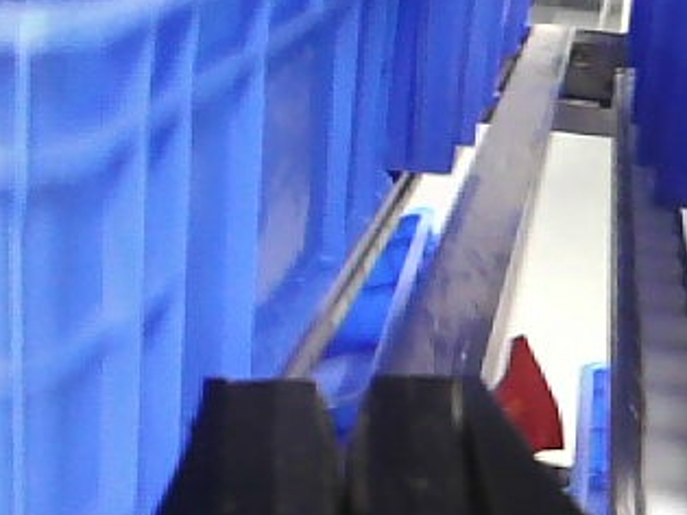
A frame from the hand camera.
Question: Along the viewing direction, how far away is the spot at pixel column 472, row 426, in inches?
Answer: 4.2

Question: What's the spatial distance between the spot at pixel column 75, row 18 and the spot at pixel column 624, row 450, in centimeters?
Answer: 28.7

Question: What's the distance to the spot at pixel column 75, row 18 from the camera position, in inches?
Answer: 7.8

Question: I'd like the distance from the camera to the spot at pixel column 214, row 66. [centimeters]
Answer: 28.2

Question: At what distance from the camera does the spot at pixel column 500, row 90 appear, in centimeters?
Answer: 74.2

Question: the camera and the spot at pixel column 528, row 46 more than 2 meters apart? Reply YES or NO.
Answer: NO.

